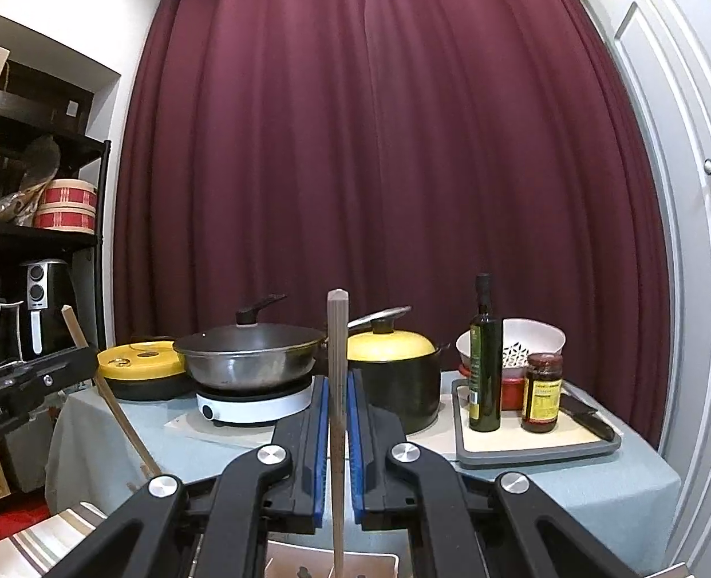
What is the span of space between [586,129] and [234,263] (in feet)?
3.64

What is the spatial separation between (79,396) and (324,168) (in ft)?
3.05

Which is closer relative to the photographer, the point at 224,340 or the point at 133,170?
the point at 224,340

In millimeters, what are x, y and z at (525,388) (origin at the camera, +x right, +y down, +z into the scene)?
(291, 165, 529)

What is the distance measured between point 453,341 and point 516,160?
52.9cm

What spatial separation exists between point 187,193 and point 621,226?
1.32m

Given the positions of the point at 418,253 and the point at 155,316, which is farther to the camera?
the point at 155,316

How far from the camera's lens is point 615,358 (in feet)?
2.26

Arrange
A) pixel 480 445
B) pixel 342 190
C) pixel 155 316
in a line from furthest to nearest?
pixel 155 316 > pixel 342 190 > pixel 480 445

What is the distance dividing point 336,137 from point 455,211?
42.8 centimetres

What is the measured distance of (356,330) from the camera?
78.3 cm

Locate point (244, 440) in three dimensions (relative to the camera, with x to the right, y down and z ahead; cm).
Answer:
(-20.3, 28.0, 58.4)

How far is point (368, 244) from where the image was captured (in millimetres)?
1009

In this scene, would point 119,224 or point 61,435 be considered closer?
point 61,435

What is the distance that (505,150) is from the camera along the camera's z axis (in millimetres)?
855

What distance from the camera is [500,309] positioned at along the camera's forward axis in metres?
0.89

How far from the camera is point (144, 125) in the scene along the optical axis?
106.1 centimetres

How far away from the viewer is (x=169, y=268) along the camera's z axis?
1100mm

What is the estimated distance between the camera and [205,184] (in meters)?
1.06

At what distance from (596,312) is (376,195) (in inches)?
27.67

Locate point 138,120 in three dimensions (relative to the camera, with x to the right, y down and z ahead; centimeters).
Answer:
(-83.2, -66.4, 105.5)

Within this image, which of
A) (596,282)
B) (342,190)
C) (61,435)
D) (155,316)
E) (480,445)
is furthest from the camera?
(155,316)

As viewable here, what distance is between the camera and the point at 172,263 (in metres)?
1.10
